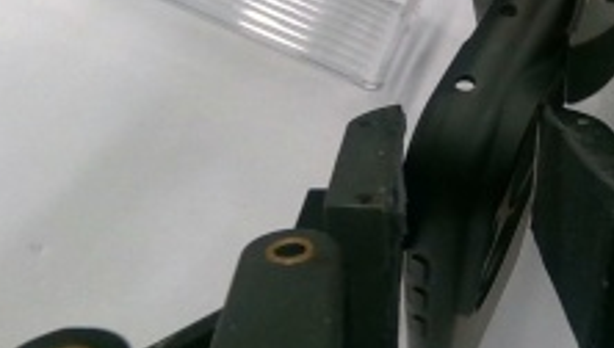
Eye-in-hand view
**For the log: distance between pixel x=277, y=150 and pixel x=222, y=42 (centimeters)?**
7.9 cm

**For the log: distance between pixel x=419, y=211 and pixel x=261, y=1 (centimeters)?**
30.3 cm

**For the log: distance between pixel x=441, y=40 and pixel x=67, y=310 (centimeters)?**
27.3 cm

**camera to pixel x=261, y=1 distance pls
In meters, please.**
0.375 m

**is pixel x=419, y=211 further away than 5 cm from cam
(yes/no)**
yes

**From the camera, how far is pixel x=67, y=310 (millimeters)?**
242 mm

